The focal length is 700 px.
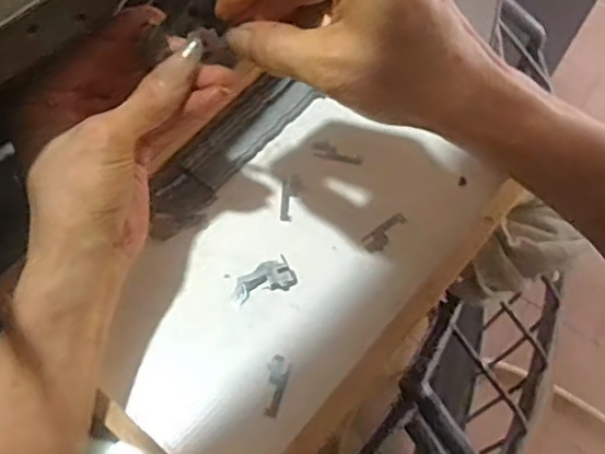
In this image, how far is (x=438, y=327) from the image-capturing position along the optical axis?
2.106 feet

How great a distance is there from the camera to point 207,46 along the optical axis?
35.4cm

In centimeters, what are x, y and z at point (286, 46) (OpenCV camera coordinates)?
(-0.8, -8.3, 31.9)

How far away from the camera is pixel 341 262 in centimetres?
43.9

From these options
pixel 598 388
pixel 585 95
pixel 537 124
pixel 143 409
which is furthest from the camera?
pixel 585 95

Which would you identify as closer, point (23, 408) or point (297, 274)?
point (23, 408)

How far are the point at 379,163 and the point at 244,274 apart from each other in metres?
0.12

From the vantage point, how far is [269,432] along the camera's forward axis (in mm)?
394

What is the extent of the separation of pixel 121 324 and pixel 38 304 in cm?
9.4

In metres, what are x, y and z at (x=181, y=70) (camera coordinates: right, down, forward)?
(-0.062, -0.080, 0.351)

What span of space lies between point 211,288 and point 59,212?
12.7 cm

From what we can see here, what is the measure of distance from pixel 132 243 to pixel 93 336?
5.2cm

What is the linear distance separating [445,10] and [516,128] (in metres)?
0.06

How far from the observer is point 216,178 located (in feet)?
1.51

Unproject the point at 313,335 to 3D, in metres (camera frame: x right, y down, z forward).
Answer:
(0.006, 0.065, 0.423)

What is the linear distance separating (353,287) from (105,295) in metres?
0.16

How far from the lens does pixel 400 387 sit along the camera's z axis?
0.62m

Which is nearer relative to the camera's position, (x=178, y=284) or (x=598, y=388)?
(x=178, y=284)

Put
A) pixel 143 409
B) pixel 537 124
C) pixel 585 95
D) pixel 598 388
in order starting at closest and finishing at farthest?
pixel 537 124 → pixel 143 409 → pixel 598 388 → pixel 585 95

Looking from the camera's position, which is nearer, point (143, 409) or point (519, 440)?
point (143, 409)

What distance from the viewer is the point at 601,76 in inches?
83.38

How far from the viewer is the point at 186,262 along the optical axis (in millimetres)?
432

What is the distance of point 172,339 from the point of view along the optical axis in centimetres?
41.4
